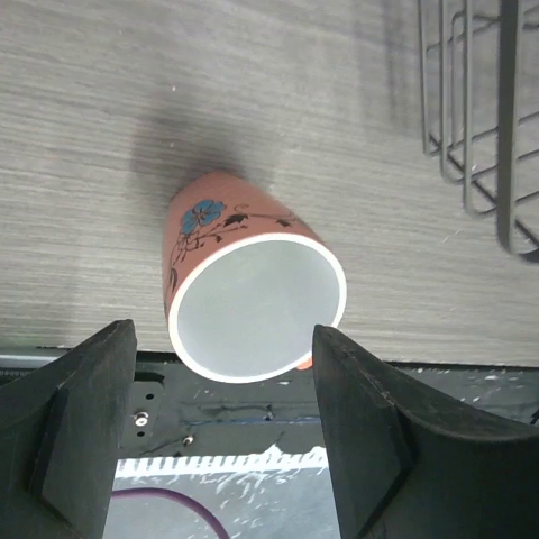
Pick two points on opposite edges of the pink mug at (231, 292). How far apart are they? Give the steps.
Real size ≈ 8.0 cm
Edge pixels: (181, 359), (291, 213)
Size in the image = √((291 − 181)² + (359 − 213)²) = 183 px
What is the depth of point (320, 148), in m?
0.29
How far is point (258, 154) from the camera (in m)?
0.28
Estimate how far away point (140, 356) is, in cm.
34.7
